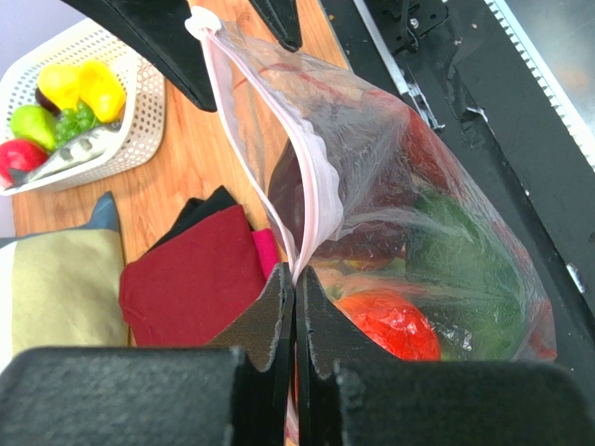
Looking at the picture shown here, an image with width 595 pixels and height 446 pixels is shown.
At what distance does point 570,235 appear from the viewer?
34.9 cm

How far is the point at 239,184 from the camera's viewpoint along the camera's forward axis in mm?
535

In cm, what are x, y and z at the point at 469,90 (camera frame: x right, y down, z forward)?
(17.5, -13.6, 40.9)

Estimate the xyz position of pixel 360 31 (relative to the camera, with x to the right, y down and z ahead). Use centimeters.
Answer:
(7.6, -23.2, 48.6)

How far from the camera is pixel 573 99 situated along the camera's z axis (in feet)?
1.194

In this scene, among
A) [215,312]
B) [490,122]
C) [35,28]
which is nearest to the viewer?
[490,122]

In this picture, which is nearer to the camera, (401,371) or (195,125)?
(401,371)

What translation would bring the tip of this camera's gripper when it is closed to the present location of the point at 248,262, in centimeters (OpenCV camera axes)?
(-5.6, 2.5, 31.5)

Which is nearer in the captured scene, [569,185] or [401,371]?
[401,371]

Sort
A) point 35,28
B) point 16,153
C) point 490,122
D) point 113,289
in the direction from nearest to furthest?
point 490,122
point 113,289
point 16,153
point 35,28

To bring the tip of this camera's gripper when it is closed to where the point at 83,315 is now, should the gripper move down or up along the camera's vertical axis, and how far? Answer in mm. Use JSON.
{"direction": "down", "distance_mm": 104}

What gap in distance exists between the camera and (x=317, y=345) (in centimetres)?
8.1

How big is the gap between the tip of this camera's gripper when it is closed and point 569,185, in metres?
0.323

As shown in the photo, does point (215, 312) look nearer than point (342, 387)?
No

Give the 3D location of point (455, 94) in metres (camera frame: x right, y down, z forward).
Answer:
(0.164, -0.133, 0.417)

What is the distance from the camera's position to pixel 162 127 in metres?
0.606

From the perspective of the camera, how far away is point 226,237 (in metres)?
0.486

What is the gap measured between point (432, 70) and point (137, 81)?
381 mm

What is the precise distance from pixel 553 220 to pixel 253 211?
0.327 meters

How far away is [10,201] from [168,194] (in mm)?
435

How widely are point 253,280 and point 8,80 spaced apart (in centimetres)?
60.8

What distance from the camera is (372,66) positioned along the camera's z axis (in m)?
0.472

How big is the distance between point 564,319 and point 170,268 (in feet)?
1.413

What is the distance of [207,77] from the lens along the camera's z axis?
234 millimetres

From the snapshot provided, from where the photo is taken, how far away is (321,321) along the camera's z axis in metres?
0.095

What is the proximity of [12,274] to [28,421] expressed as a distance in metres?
0.603

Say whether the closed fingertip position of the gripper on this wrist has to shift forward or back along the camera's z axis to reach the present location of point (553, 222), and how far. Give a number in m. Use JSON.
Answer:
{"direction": "forward", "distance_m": 0.208}
